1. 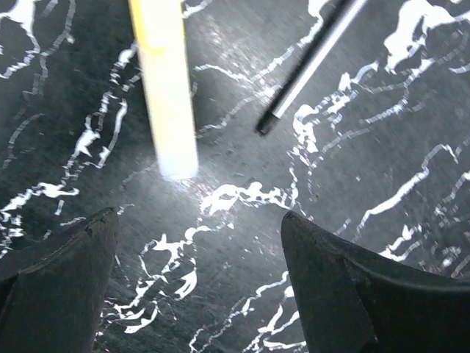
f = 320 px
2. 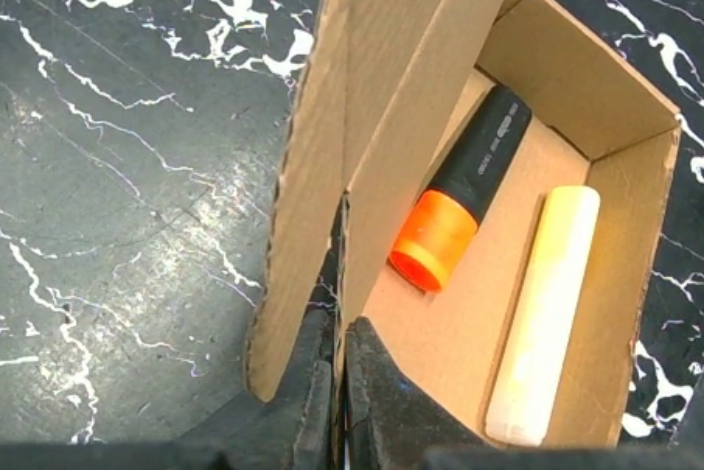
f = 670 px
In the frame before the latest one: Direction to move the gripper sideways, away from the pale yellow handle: right.
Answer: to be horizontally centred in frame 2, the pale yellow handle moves left.
